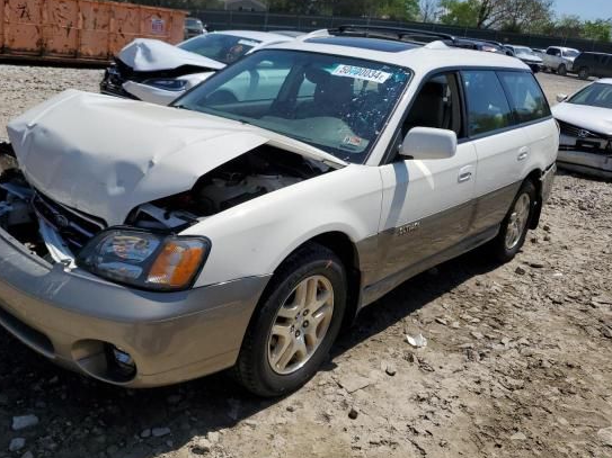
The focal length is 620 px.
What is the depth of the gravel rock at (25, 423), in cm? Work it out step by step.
Edge pixels: (11, 424), (38, 420)
Real size: about 11.7 cm
Apparent size = sqrt((38 - 11)^2 + (424 - 420)^2) = 27 px
Depth = focal length * real size / apparent size = 620 * 11.7 / 27 = 268.7 cm
